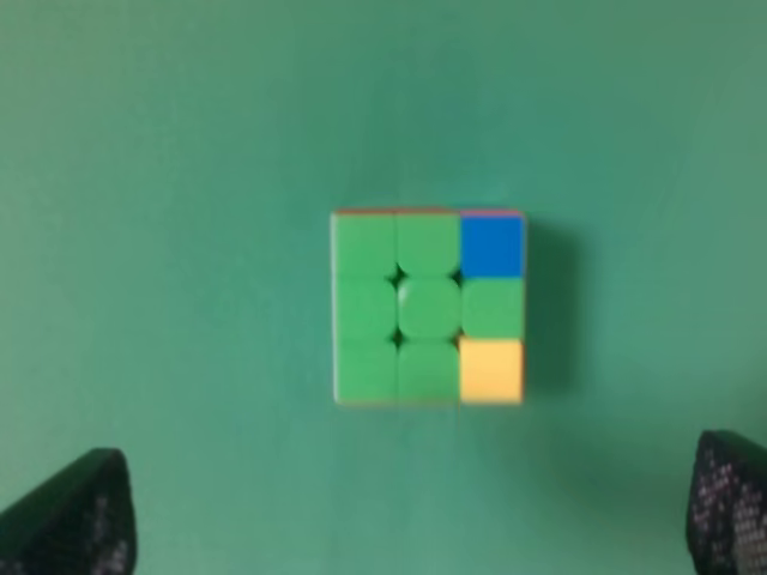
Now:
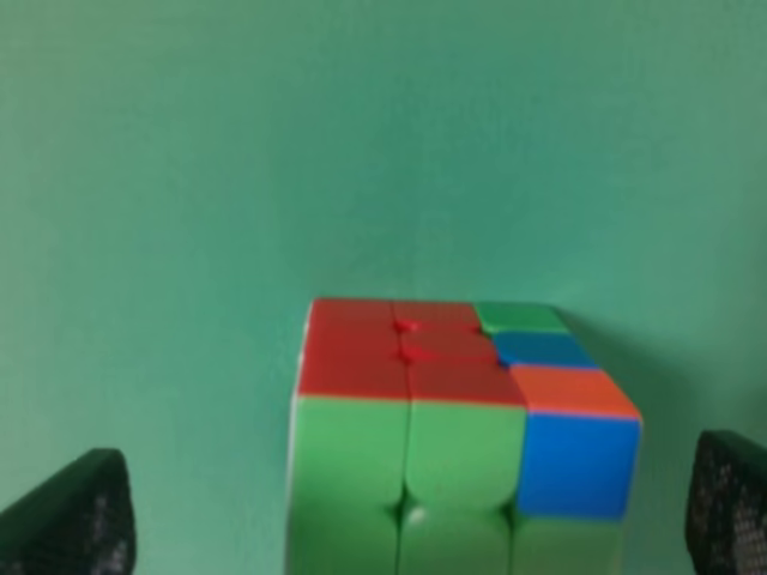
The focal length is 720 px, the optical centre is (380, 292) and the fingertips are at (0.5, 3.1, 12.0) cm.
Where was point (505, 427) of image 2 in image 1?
[449, 226]
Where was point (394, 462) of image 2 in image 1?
[390, 250]
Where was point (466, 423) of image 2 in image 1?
[428, 225]
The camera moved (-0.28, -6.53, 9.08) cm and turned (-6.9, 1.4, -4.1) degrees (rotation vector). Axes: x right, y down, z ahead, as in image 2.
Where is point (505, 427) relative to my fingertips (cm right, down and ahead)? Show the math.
Same point in image 1: (449, 226)
Lens distortion: small
With the camera's turn undone = (449, 226) rotated by (6.9, -1.4, 4.1) degrees = (440, 142)
Shift in y = 142 − 427 = -285 px
Pixels from centre = 142 − 292 = -150 px
Depth = (focal length × move down − pixels from centre × move ahead) / shift = (720 × (-6.53) − (-150) × 9.08) / (-285) = (-4701.6 − (-1362)) / (-285) = -3339.6 / (-285) = 11.7 cm
Right of the camera = (x − centre x) × depth / focal length = (505 − 380) × 11.7 / 720 = 2.0 cm
Down from the camera = (y − centre y) × depth / focal length = (427 − 292) × 11.7 / 720 = 2.2 cm
From the fingertips = (right, down, depth) − fingertips = (2.0, 2.2, 11.7) − (0.5, 3.1, 12.0) = (1.5, -0.9, -0.3) cm
Would closing now pinch that exact spot? yes
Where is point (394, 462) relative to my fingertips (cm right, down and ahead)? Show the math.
Same point in image 1: (390, 250)
Lens distortion: small
With the camera's turn undone = (390, 250) rotated by (6.9, -1.4, 4.1) degrees = (379, 162)
Shift in y = 162 − 462 = -300 px
Pixels from centre = 162 − 292 = -130 px
Depth = (focal length × move down − pixels from centre × move ahead) / shift = (720 × (-6.53) − (-130) × 9.08) / (-300) = (-4701.6 − (-1180.4)) / (-300) = -3521.2 / (-300) = 11.7 cm
Right of the camera = (x − centre x) × depth / focal length = (394 − 380) × 11.7 / 720 = 0.2 cm
Down from the camera = (y − centre y) × depth / focal length = (462 − 292) × 11.7 / 720 = 2.8 cm
From the fingertips = (right, down, depth) − fingertips = (0.2, 2.8, 11.7) − (0.5, 3.1, 12.0) = (-0.3, -0.3, -0.3) cm
Would closing now pinch that exact spot? yes
